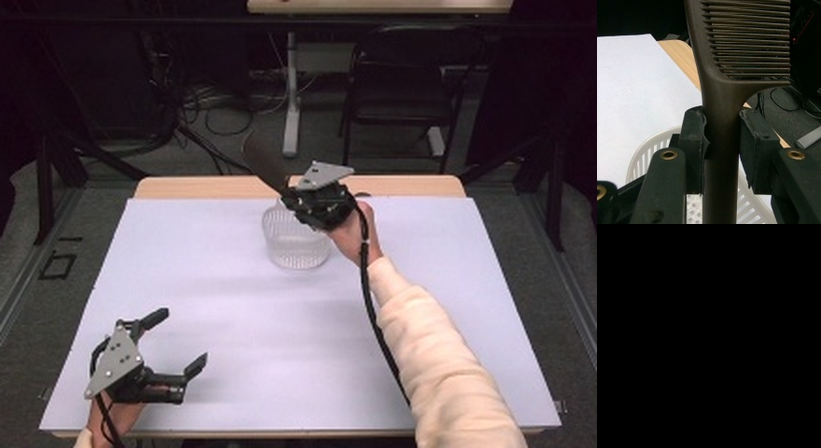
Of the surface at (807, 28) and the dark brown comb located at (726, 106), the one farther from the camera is the surface at (807, 28).
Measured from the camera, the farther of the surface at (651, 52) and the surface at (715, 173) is the surface at (651, 52).
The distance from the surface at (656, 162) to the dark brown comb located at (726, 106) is 4.1 centimetres.
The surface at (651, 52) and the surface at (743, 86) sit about 37.8 centimetres from each other.
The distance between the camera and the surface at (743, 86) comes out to 9.0 centimetres.
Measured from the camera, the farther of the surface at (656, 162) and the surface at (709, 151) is the surface at (709, 151).
